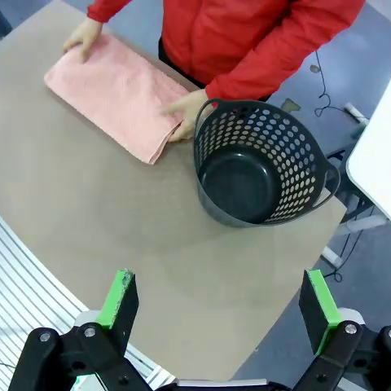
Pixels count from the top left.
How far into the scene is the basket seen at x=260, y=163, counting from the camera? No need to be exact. About 72 cm.
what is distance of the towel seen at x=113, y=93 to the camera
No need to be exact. I'd say 70 cm.
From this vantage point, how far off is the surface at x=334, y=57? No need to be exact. Depth: 201 cm.
